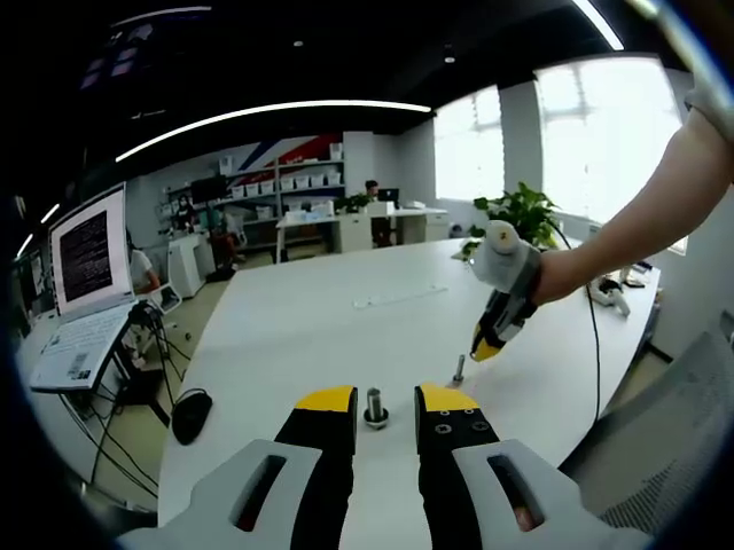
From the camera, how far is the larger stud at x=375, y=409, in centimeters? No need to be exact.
29 cm

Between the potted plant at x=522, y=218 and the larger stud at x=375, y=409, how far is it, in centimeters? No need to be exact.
93 cm

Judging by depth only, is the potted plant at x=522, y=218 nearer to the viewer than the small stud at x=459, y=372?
no

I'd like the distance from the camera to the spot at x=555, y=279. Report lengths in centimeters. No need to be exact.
23 cm

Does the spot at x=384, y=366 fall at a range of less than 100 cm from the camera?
yes

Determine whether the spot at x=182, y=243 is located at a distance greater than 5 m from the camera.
no

